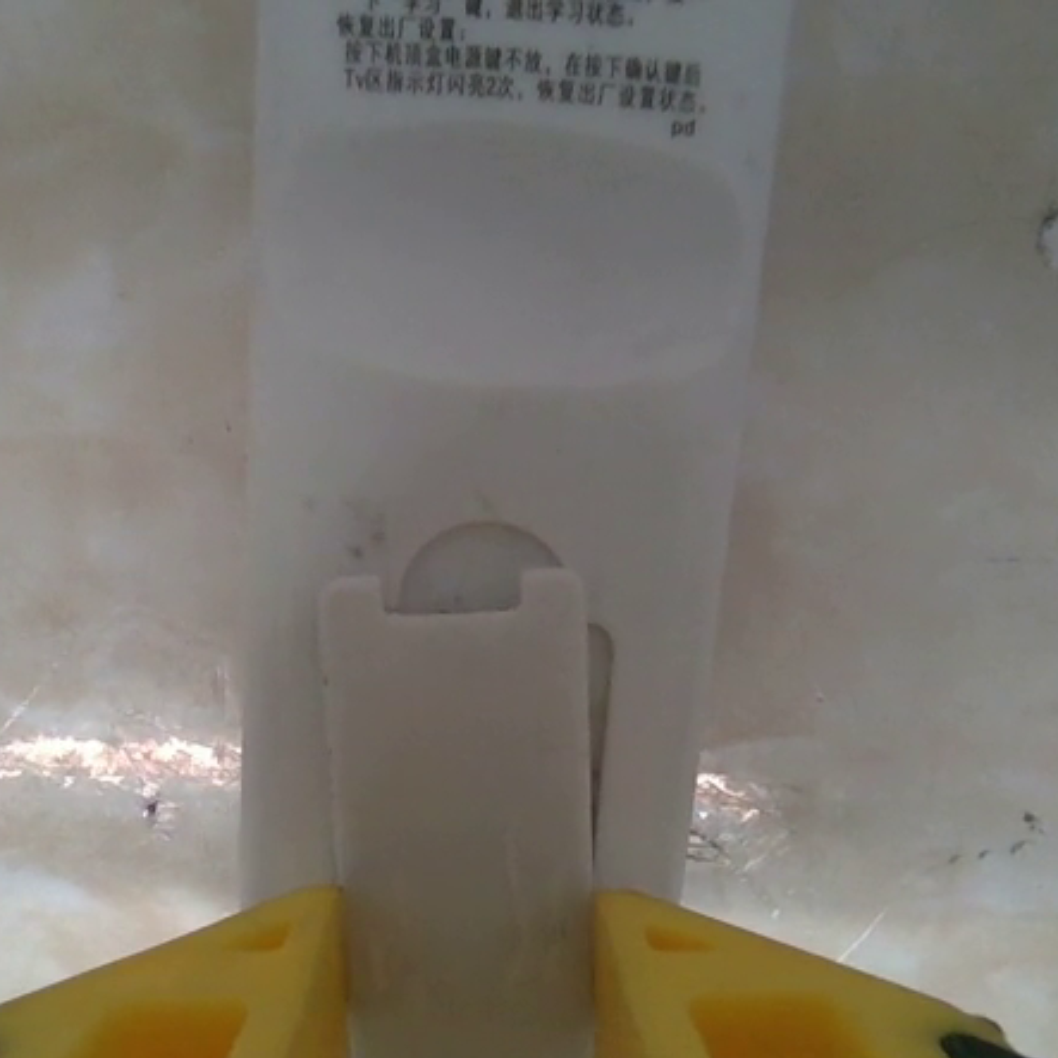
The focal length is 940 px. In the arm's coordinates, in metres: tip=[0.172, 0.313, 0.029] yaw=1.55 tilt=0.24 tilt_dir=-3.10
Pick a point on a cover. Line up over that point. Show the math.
Cover: pixel (462, 791)
Where the gripper would land: (467, 938)
Gap right in the picture ≈ -0.001 m
Gap up in the picture ≈ 0.015 m
Picture right, in the arm's axes = (cos(yaw), sin(yaw)) = (cos(1.55), sin(1.55)) = (0.021, 1.000)
Picture up, in the arm's axes = (-sin(yaw), cos(yaw)) = (-1.000, 0.021)
Move = gap right × picture right + gap up × picture up = -0.001 × (0.021, 1.000) + 0.015 × (-1.000, 0.021) = (-0.015, -0.001) m
Target = tip + move = (0.172, 0.313) + (-0.015, -0.001) = (0.157, 0.312) m
Distance to move = √((-0.015)² + (-0.001)²) = 0.015 m
Already lined up (within 0.02 m)? 0.015 < 0.02, so yes
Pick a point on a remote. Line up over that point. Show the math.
Remote: pixel (497, 287)
Where the gripper would land: (467, 938)
Gap right in the picture ≈ 0.002 m
Gap up in the picture ≈ 0.062 m
Picture right, in the arm's axes = (cos(yaw), sin(yaw)) = (cos(1.55), sin(1.55)) = (0.021, 1.000)
Picture up, in the arm's axes = (-sin(yaw), cos(yaw)) = (-1.000, 0.021)
Move = gap right × picture right + gap up × picture up = 0.002 × (0.021, 1.000) + 0.062 × (-1.000, 0.021) = (-0.062, 0.003) m
Target = tip + move = (0.172, 0.313) + (-0.062, 0.003) = (0.110, 0.316) m
Distance to move = √((-0.062)² + 0.003²) = 0.062 m
Already lined up (within 0.02 m)? 0.062 ≥ 0.02, so no
